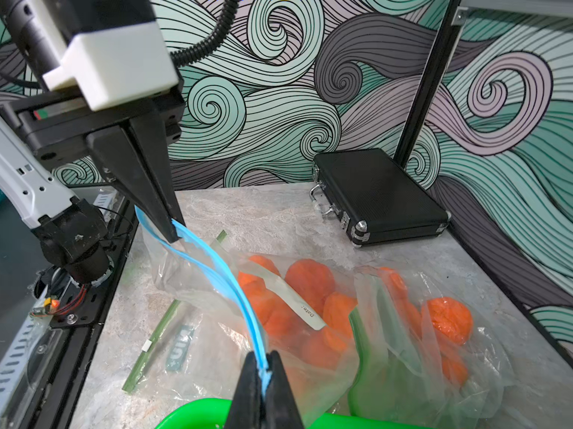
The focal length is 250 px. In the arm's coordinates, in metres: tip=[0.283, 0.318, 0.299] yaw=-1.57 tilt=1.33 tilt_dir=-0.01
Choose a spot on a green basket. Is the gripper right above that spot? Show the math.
Green basket: at (192, 426)
Spot straight below the gripper: below the image
Gap right in the image: about -0.058 m
Gap up in the image: about 0.031 m
Image right, in the arm's axes = (cos(yaw), sin(yaw)) = (cos(-1.57), sin(-1.57)) = (0.001, -1.000)
Image up, in the arm's axes = (-sin(yaw), cos(yaw)) = (1.000, 0.001)
Move = gap right * image right + gap up * image up = -0.058 * (0.001, -1.000) + 0.031 * (1.000, 0.001) = (0.031, 0.058) m
Goal = tip + move = (0.283, 0.318) + (0.031, 0.058) = (0.314, 0.376) m
Length of the move = sqrt(0.031^2 + 0.058^2) = 0.066 m
Lined up (within 0.02 m)? 0.066 >= 0.02, so no
